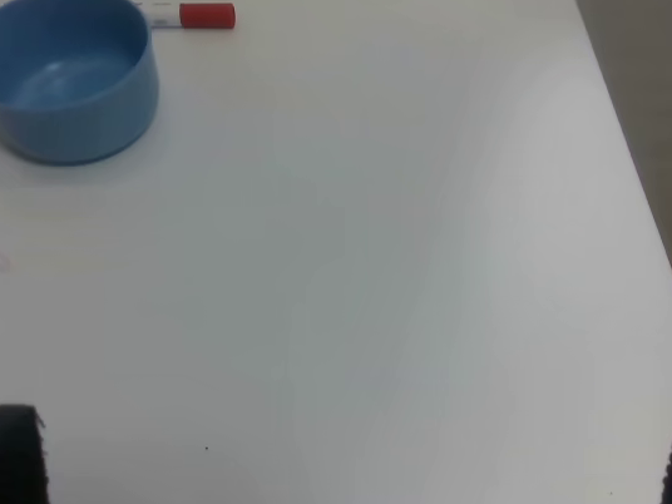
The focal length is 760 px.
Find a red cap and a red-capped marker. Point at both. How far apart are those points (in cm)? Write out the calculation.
Red cap: pixel (196, 15), depth ≈ 56.4 cm
Red-capped marker: pixel (162, 15), depth ≈ 56.5 cm
Gap across the image ≈ 2.5 cm
Depth gap = 56.5 - 56.4 = 0.1 cm
Straight-line distance = √(gap across the image² + depth gap²) = √(2.5² + 0.1²) = 2.5 cm
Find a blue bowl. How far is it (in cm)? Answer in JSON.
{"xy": [59, 63], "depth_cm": 53.4}
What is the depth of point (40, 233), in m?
0.461
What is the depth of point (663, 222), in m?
1.263
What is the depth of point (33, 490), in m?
0.113
